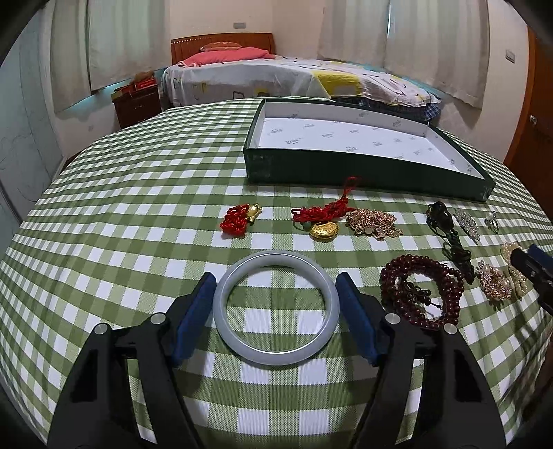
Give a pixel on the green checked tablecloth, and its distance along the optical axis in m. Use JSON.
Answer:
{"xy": [138, 214], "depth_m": 0.166}

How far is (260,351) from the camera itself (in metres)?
0.09

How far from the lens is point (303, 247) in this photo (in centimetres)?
14.5

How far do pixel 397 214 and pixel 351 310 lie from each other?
12.0cm

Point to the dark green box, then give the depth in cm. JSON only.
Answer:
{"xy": [363, 169], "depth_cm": 17.9}

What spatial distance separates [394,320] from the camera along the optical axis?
0.07 metres

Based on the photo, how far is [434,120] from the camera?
48.98 inches

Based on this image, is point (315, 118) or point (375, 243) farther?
point (315, 118)

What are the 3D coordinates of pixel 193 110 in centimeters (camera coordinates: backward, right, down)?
(-39.5, -18.4, -24.8)

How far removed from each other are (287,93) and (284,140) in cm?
43.8

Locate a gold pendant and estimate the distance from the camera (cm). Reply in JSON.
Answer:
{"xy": [321, 230], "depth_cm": 14.9}

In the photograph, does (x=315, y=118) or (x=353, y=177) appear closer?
(x=353, y=177)

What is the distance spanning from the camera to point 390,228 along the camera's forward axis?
15.6 cm

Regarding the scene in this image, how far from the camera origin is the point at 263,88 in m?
0.65

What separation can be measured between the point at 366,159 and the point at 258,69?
701mm

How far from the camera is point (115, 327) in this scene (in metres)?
0.09

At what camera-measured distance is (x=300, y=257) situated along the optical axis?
12.8 cm

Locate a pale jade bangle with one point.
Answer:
(221, 294)

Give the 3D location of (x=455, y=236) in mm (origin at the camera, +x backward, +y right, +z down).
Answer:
(-143, 163, 13)

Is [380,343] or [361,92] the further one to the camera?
[361,92]

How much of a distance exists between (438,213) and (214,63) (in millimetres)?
1990
